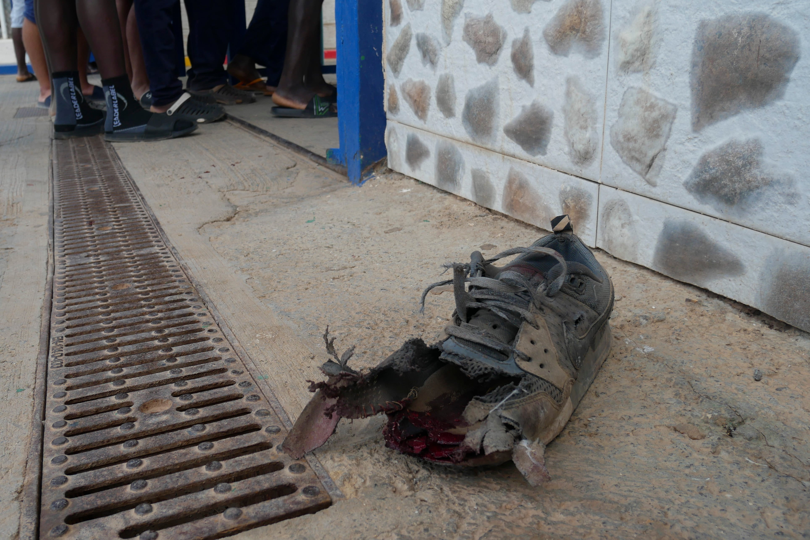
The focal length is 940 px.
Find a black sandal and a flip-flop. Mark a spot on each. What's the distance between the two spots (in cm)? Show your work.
Black sandal: at (153, 129), depth ~ 274.2 cm
Flip-flop: at (310, 110), depth ~ 298.0 cm
Gap in the image plane ~ 44.4 cm
Depth gap = 298.0 - 274.2 = 23.8 cm
Total distance = sqrt(gap in the image plane**2 + depth gap**2) = sqrt(44.4**2 + 23.8**2) = 50.4 cm
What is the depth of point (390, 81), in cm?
214.6
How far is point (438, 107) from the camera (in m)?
2.007
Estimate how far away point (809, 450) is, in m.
1.231
